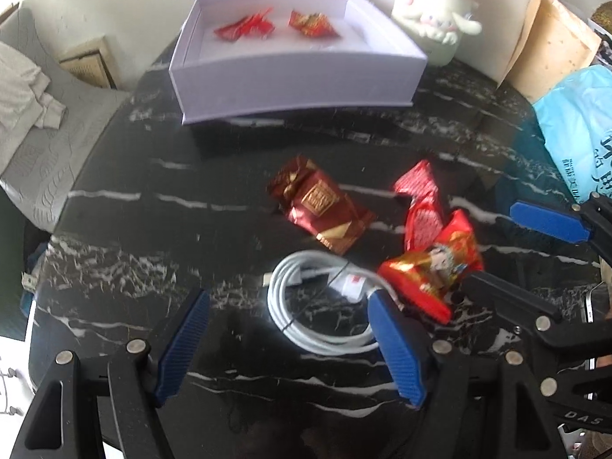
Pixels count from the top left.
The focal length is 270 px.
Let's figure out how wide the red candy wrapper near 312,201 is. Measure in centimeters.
3.6
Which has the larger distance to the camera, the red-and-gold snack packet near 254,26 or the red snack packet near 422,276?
red-and-gold snack packet
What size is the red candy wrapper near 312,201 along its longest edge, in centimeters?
6.7
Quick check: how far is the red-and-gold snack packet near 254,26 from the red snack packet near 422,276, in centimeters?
33.3
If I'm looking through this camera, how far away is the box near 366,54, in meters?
0.186
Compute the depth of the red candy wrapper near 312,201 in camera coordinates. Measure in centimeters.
17.4
